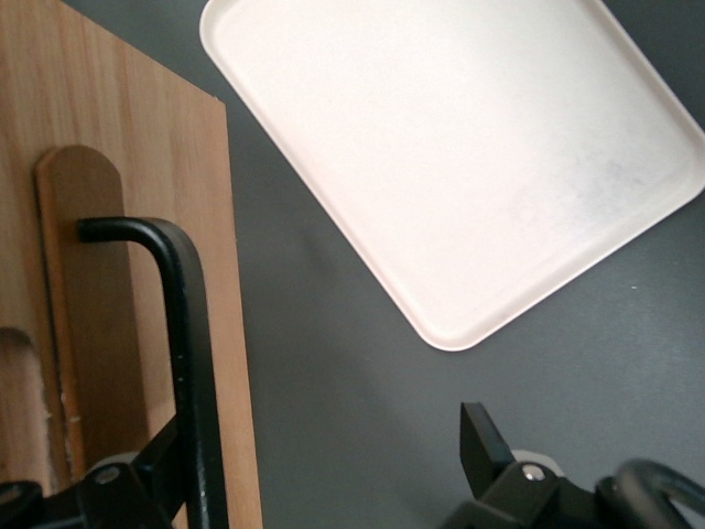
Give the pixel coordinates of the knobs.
I can't tell, because I don't see any knobs.

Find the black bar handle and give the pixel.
(x=182, y=365)

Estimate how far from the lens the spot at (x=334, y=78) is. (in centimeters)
About 37.2 cm.

